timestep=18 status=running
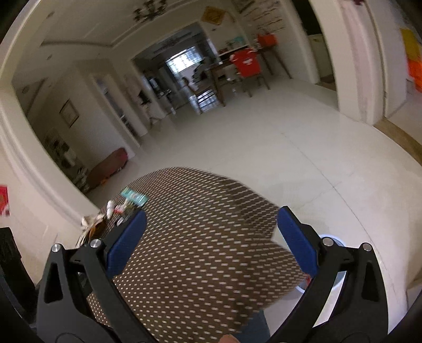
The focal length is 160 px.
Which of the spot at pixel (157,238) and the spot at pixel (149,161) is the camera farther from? the spot at pixel (149,161)
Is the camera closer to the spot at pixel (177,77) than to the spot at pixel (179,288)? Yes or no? no
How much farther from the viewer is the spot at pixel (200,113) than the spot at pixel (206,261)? 9.7 ft
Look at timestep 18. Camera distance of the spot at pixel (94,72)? 8.6 ft
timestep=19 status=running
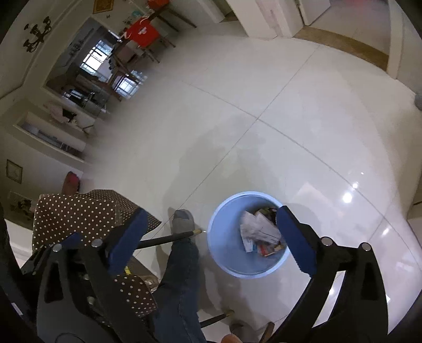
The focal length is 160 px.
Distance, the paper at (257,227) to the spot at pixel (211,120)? 2.4 ft
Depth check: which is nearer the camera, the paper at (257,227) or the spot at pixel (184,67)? the paper at (257,227)
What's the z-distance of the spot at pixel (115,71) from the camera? 7.6 ft
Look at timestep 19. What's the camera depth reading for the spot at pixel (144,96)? 6.2 ft
